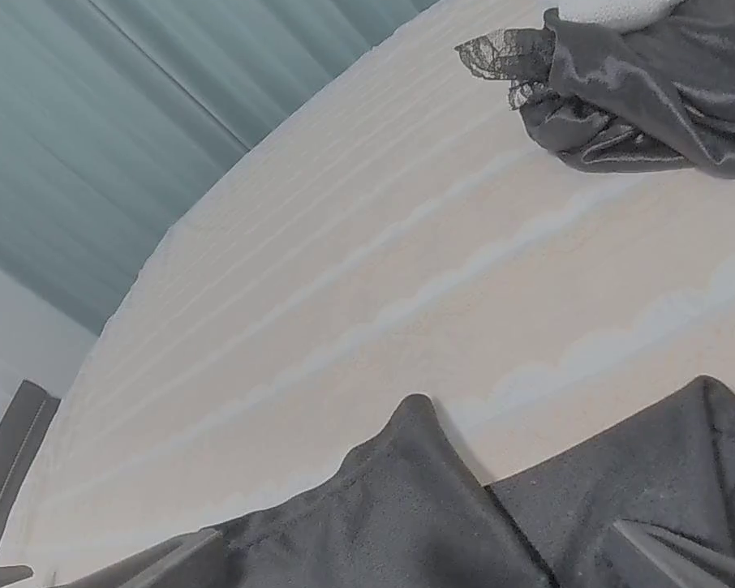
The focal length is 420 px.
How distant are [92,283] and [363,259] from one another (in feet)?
7.589

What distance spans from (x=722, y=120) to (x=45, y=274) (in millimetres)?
2665

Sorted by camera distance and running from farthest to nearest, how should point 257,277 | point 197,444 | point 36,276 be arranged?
1. point 36,276
2. point 257,277
3. point 197,444

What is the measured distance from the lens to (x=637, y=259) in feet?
0.460

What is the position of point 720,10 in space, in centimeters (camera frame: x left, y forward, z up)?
(-14.4, 12.2, 12.4)

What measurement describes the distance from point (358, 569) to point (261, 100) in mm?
1589

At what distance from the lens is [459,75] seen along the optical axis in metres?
0.409

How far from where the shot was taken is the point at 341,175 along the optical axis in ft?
1.468

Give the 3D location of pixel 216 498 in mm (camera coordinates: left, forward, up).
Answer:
(93, 230, -121)

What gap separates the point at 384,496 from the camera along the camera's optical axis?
0.472 feet

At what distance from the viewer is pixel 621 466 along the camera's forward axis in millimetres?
96

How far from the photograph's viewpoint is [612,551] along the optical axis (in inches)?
3.02

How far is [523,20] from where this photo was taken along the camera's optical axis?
1.318 ft

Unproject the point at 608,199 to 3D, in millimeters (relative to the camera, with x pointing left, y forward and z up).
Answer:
(-107, 169, 44)

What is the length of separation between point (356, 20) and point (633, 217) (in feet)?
4.637

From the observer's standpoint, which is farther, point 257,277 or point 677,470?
point 257,277

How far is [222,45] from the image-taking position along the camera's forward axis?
1.312 metres

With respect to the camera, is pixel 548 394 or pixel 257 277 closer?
pixel 548 394

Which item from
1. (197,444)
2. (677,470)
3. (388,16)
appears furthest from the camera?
(388,16)

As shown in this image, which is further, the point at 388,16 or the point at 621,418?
the point at 388,16

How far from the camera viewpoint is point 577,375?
0.130 m

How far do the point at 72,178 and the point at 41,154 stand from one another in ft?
0.585

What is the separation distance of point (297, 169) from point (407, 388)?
0.513 metres
